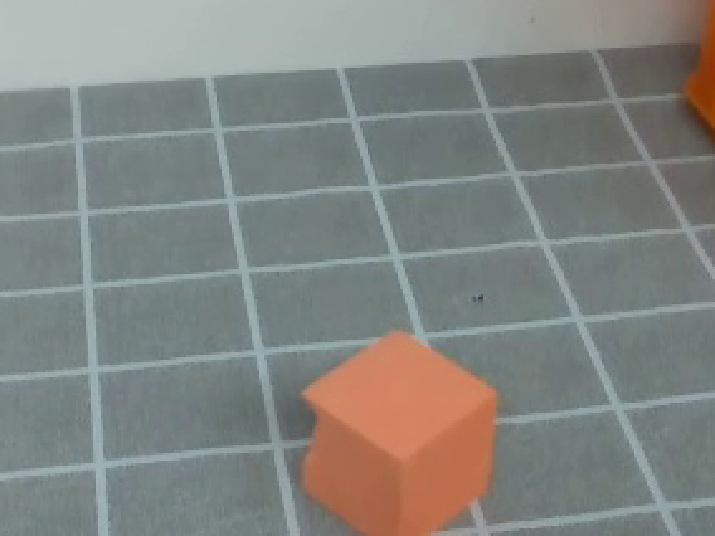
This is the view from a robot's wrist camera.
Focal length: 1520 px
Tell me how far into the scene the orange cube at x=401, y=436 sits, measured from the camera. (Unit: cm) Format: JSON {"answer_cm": 37.4}
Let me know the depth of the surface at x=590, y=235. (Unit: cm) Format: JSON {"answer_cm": 50.6}
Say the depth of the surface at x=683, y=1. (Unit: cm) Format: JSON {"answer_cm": 59.8}
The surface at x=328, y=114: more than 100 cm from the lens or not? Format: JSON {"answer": false}
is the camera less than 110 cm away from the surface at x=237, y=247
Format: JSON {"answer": true}
